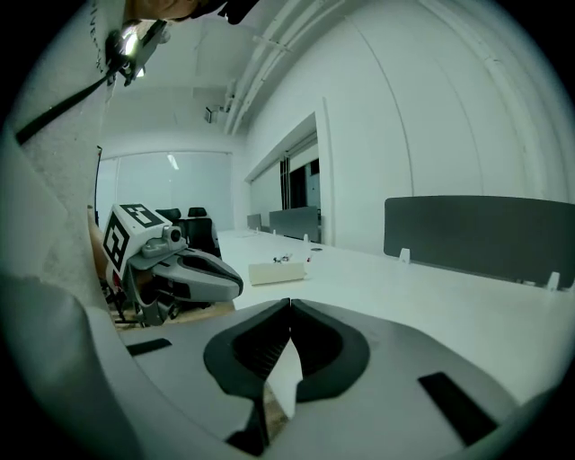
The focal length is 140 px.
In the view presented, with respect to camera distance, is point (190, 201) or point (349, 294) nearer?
point (349, 294)

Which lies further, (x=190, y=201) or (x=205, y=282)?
(x=190, y=201)

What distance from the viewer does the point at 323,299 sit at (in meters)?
0.294

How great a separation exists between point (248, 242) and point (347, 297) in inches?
37.13

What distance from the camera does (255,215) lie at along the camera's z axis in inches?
78.89

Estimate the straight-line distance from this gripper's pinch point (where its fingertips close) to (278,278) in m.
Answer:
0.297

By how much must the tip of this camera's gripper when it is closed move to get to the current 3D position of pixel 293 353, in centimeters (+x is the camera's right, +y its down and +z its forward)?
(1.3, 12.7, 5.3)

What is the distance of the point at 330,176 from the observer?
0.848 meters

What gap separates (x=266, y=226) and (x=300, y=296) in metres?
1.932

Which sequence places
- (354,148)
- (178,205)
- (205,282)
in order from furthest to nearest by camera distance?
(178,205)
(354,148)
(205,282)

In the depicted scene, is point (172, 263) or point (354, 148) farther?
point (354, 148)

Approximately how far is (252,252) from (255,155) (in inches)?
78.46

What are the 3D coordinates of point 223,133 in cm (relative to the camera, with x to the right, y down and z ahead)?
(-141.3, -208.8, 236.6)

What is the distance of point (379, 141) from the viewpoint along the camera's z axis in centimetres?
54.9

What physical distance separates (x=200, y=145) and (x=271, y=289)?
314.5 centimetres

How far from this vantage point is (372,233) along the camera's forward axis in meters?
0.663

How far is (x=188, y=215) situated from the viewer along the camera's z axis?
207.4cm

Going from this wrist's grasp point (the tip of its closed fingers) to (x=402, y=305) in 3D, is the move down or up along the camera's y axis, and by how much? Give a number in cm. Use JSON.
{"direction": "down", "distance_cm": 10.8}

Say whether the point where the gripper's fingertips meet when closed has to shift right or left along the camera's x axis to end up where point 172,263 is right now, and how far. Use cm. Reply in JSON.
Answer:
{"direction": "left", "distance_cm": 13.1}

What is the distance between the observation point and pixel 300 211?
1025 mm

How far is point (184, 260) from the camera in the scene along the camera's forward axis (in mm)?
159

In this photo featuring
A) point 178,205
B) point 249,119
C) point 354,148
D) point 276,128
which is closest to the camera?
point 354,148

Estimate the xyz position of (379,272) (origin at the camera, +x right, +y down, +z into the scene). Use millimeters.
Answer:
(299, 138, 394)

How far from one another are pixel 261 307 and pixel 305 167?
1543 mm

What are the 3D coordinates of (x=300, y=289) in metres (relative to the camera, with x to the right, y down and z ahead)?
(0.029, 0.157, 0.347)

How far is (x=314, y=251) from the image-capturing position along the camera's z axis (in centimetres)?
72.8

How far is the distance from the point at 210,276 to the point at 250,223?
228.6 cm
